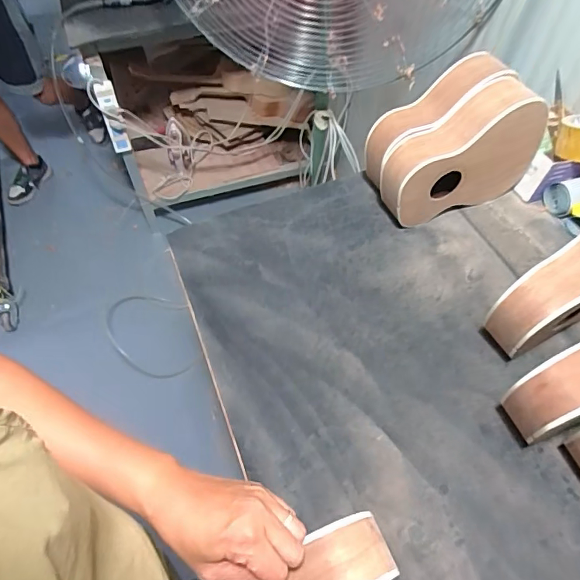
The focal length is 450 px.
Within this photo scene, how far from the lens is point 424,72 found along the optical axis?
1.098 metres

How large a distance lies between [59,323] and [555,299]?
1.600 metres

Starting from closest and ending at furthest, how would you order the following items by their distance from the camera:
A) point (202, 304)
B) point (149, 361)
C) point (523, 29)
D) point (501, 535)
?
point (501, 535), point (202, 304), point (523, 29), point (149, 361)

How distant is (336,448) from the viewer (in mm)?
594

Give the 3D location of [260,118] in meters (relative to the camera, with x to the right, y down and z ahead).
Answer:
(-0.117, -0.698, 1.842)

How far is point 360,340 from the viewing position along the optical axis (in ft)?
2.230

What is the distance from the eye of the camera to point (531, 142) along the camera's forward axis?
2.459 feet

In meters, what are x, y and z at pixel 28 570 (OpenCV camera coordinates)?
(-0.104, 0.113, 0.177)

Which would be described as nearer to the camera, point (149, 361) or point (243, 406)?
point (243, 406)

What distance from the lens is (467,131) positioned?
2.309ft

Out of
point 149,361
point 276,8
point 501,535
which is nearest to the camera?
point 501,535

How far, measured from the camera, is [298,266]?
29.75 inches

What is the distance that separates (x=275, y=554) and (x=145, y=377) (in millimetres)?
1224

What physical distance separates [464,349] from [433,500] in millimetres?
225

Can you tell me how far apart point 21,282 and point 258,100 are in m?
1.185

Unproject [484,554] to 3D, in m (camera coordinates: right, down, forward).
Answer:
(0.228, 0.310, 0.522)

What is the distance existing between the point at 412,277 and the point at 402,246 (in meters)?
0.070

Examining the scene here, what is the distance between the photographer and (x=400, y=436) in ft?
1.973

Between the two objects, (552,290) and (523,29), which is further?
(523,29)

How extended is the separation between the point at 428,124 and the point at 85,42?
3.222 feet

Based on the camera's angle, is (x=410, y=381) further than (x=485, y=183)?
No

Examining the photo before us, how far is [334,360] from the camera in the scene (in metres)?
0.659

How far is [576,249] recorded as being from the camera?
22.60 inches
